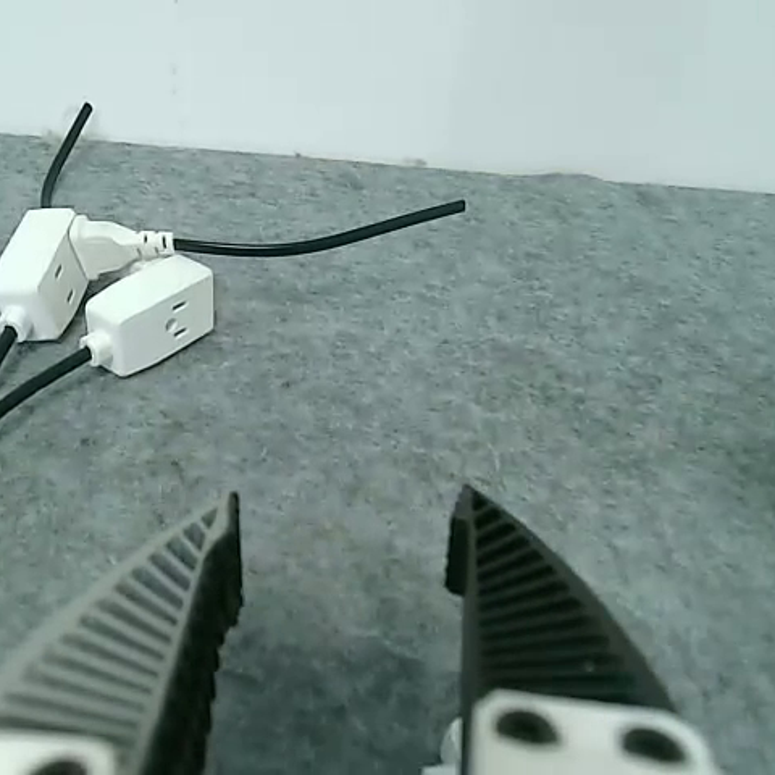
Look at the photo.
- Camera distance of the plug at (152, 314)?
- 0.271m
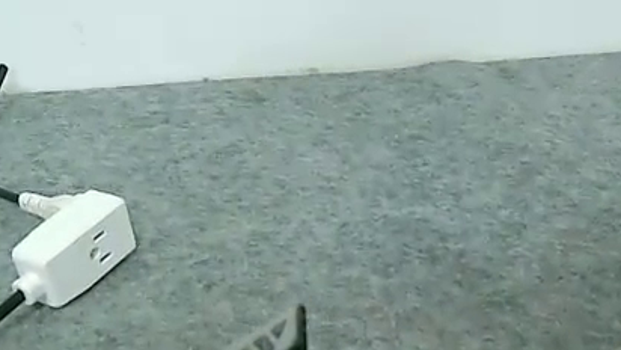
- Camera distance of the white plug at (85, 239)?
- 0.291m
